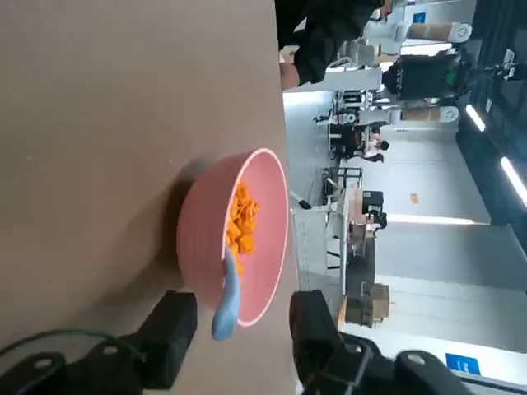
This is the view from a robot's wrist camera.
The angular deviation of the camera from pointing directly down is 71°.
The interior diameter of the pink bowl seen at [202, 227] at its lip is 5.1 inches.
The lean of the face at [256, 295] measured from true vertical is 16°.
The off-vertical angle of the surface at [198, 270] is 18°.
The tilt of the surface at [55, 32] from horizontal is 0°.
